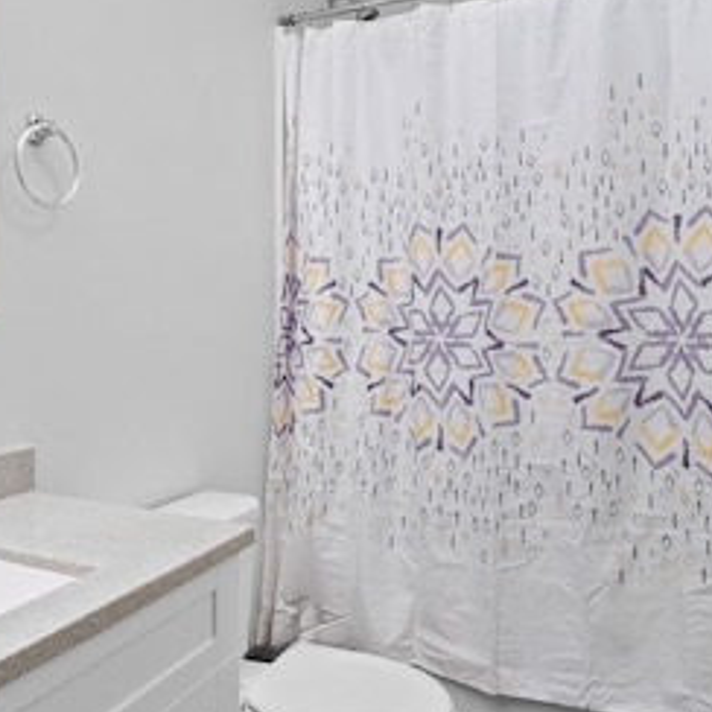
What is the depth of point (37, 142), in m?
1.47
